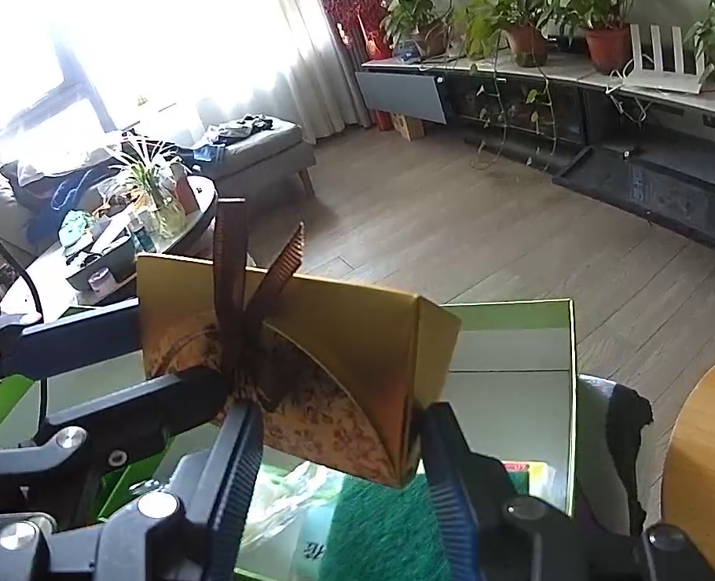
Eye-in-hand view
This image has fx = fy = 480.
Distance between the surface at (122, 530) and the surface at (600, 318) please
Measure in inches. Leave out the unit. 44.9
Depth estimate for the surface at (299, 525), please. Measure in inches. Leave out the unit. 8.9
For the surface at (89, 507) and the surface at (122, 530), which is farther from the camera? surface at (89, 507)
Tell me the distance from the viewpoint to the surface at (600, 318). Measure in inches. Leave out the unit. 40.6
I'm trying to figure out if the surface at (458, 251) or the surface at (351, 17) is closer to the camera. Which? surface at (458, 251)
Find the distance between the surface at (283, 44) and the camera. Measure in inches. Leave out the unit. 92.5
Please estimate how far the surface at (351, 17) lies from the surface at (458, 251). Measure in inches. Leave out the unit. 53.3
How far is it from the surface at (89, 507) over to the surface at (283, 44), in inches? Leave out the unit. 105.1
